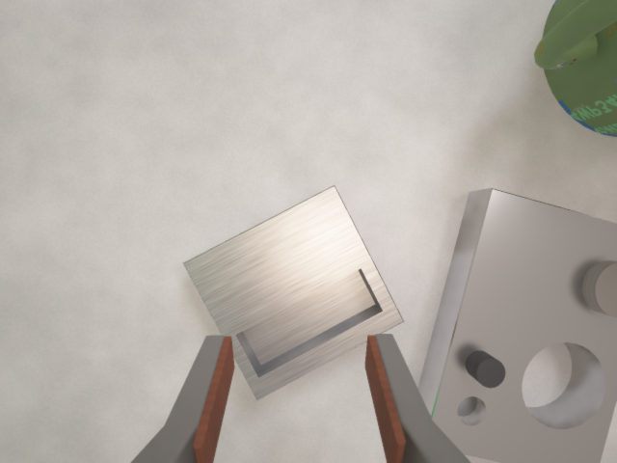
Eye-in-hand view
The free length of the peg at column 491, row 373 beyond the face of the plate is 9 mm.
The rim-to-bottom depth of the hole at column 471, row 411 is 7 mm.
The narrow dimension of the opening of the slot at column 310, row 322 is 20 mm.
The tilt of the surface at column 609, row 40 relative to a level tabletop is 87°.
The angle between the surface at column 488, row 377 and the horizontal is 0°.
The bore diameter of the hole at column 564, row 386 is 38 mm.
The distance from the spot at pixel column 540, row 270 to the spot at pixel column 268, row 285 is 115 mm.
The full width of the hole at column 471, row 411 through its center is 13 mm.
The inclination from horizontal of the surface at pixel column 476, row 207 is 90°.
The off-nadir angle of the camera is 4°.
